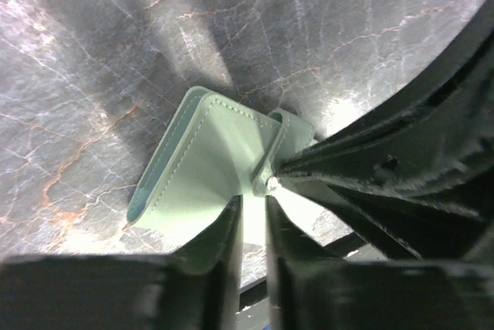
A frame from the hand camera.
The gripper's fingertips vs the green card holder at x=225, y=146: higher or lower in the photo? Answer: lower
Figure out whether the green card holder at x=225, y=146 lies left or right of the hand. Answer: left
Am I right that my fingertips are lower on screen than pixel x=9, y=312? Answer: no
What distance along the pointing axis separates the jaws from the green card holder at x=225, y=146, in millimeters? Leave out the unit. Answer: 10
